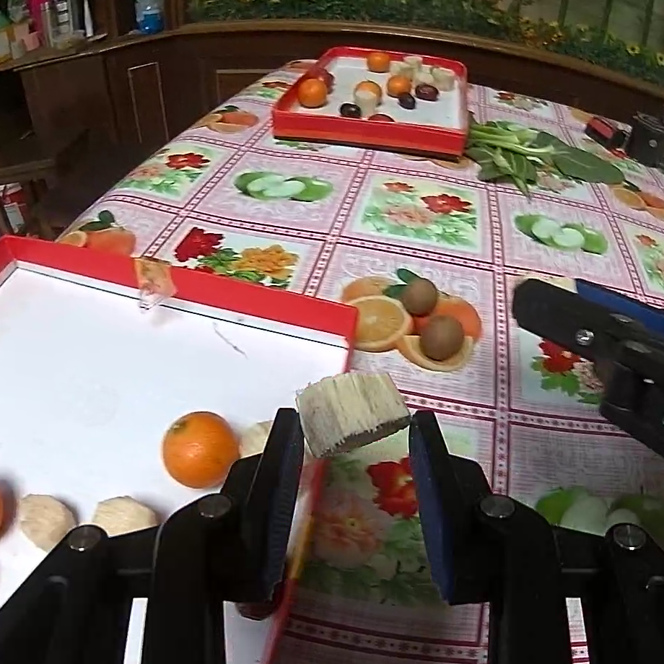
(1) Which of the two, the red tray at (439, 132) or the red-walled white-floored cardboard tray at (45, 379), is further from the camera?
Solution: The red tray
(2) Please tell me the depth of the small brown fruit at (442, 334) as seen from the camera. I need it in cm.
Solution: 23.8 cm
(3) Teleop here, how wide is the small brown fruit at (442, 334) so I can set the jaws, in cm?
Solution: 2.5 cm
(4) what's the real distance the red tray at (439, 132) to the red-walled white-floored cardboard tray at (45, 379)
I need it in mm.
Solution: 383 mm
